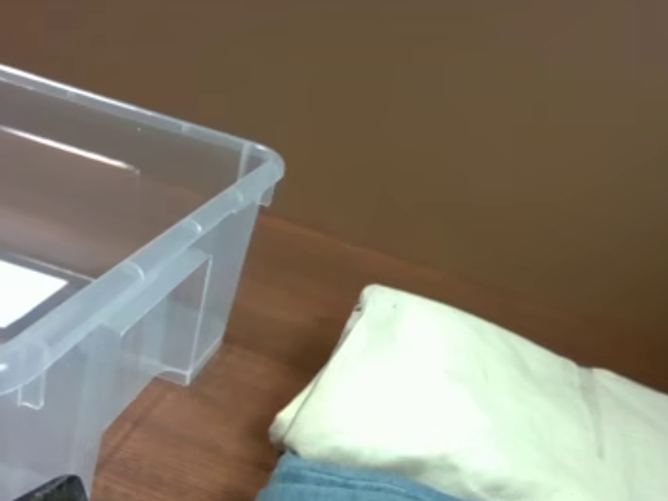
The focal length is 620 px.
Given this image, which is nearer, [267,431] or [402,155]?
[267,431]

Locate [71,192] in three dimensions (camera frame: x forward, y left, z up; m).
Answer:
(0.460, 0.181, 0.040)

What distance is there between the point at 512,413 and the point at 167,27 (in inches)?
18.56

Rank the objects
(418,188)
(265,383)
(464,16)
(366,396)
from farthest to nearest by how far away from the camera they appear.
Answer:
(418,188) > (464,16) > (265,383) > (366,396)

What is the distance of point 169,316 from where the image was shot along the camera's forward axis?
349 millimetres

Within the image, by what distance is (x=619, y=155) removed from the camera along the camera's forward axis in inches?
21.37

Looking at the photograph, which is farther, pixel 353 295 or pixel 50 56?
pixel 50 56

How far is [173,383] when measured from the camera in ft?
1.292

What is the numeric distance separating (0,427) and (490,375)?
275mm

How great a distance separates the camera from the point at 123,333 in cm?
27.1

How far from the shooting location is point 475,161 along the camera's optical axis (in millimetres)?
579

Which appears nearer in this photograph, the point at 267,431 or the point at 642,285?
the point at 267,431

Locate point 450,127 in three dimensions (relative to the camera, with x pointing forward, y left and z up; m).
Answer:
(0.573, -0.109, 0.114)

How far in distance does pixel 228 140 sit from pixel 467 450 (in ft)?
0.797

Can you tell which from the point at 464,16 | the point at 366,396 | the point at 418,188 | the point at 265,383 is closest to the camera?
the point at 366,396

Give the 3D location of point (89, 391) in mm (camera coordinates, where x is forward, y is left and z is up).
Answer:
(256, 96, -56)

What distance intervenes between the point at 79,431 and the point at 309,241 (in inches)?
14.89

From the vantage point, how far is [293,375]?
425 millimetres

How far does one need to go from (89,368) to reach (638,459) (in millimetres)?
306

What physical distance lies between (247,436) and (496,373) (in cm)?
16.0

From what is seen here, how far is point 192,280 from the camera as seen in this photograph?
0.339 metres

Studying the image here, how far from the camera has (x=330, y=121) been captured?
23.68 inches

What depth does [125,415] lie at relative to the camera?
1.183 feet
